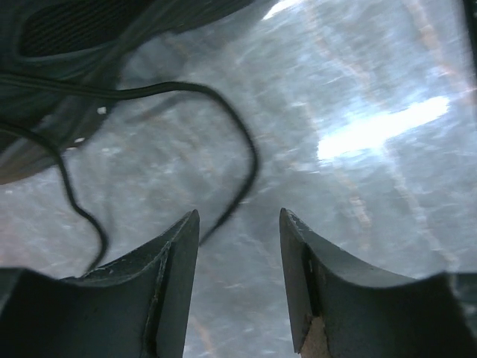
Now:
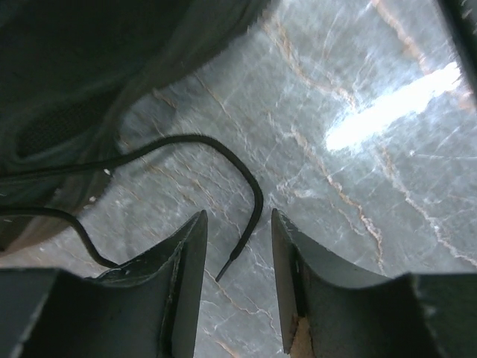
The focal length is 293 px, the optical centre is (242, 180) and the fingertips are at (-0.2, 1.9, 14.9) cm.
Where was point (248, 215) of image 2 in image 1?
[242, 181]
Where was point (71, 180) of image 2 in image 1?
[65, 107]
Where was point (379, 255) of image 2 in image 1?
[365, 239]
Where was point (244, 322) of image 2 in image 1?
[217, 296]
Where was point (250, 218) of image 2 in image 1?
[243, 185]
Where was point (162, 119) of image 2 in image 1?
[171, 67]
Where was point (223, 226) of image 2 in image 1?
[215, 190]
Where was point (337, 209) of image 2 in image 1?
[332, 187]
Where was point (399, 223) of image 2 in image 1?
[388, 209]
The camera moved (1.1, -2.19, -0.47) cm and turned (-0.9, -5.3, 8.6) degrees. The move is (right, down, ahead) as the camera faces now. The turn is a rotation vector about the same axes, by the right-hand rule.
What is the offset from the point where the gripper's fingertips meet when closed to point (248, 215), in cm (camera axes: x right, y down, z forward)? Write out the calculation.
In image 1: (242, 181)
Lens distortion: small
Without the rotation = (242, 181) rotated by (0.9, 5.3, -8.6) degrees = (269, 174)
Disparity in y = 174 − 215 = -41 px
Pixels from centre = 174 − 180 = -6 px
Depth = (focal length × move down − pixels from centre × move ahead) ÷ disparity = (293 × (-2.19) − (-6) × (-0.47)) ÷ (-41) = (-641.67 − 2.82) ÷ (-41) = -644.49 ÷ (-41) = 15.7 cm
Right of the camera = (x − centre x) × depth ÷ focal length = (248 − 242) × 15.7 ÷ 293 = 0.3 cm
Down from the camera = (y − centre y) × depth ÷ focal length = (215 − 180) × 15.7 ÷ 293 = 1.9 cm
From the fingertips = (right, down, depth) − fingertips = (0.3, 1.9, 15.7) − (-0.2, 1.9, 14.9) = (0.5, 0.0, 0.8) cm
Between the fingers? yes
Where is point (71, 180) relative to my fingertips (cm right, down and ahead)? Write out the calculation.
In image 1: (65, 107)
Lens distortion: small
Without the rotation = (65, 107) rotated by (0.9, 5.3, -8.6) degrees = (91, 130)
Disparity in y = 130 − 180 = -50 px
Pixels from centre = 130 − 180 = -50 px
Depth = (focal length × move down − pixels from centre × move ahead) ÷ disparity = (293 × (-2.19) − (-50) × (-0.47)) ÷ (-50) = (-641.67 − 23.5) ÷ (-50) = -665.17 ÷ (-50) = 13.3 cm
Right of the camera = (x − centre x) × depth ÷ focal length = (71 − 242) × 13.3 ÷ 293 = -7.8 cm
Down from the camera = (y − centre y) × depth ÷ focal length = (180 − 180) × 13.3 ÷ 293 = 0.0 cm
From the fingertips = (right, down, depth) − fingertips = (-7.8, 0.0, 13.3) − (-0.2, 1.9, 14.9) = (-7.6, -1.9, -1.6) cm
Between the fingers? no
